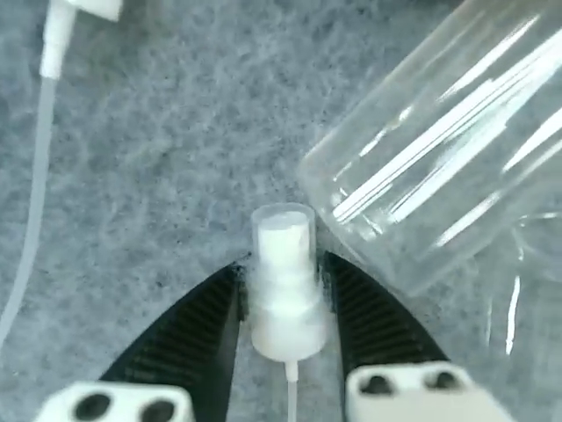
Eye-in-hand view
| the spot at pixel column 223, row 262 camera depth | 12 cm. |
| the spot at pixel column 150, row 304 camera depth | 13 cm. |
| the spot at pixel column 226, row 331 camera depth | 10 cm. |
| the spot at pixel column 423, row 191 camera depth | 11 cm. |
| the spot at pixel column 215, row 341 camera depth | 9 cm. |
